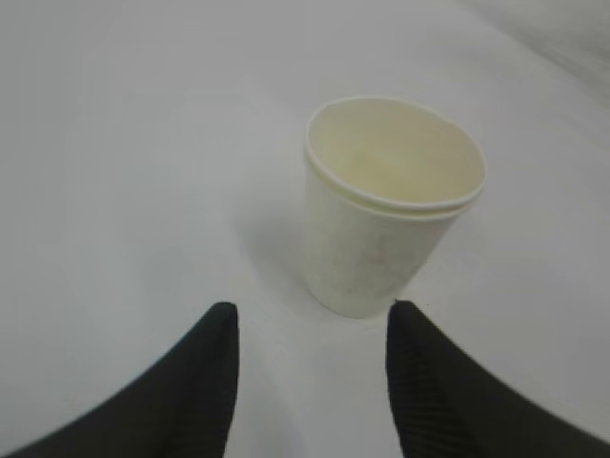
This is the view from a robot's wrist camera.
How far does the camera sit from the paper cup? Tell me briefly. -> 22.6 centimeters or so.
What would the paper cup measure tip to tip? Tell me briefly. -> Maybe 9.0 centimeters.
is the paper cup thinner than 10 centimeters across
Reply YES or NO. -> YES
